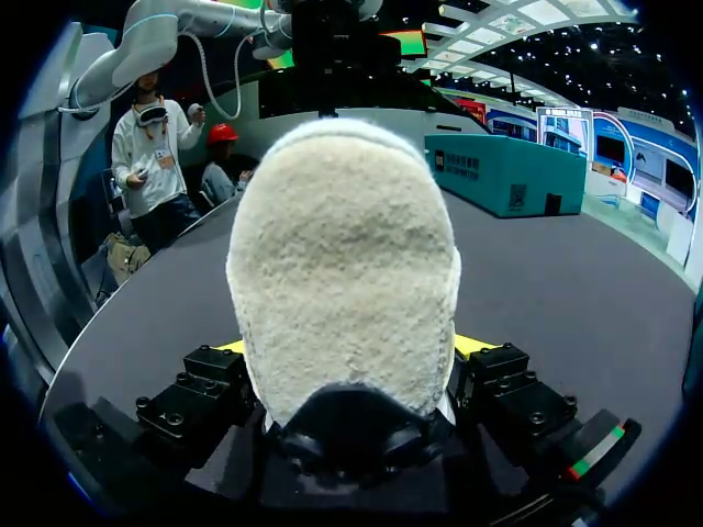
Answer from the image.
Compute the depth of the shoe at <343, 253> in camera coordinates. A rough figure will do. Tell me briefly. It's 6 cm away.
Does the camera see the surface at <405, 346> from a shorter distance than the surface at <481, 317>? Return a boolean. True
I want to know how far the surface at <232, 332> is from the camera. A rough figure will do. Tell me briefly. The camera is 16 cm from the surface at <232, 332>.
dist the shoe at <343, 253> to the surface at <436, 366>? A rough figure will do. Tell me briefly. It comes to 4 cm.
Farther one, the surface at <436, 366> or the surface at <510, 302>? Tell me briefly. The surface at <510, 302> is deeper.
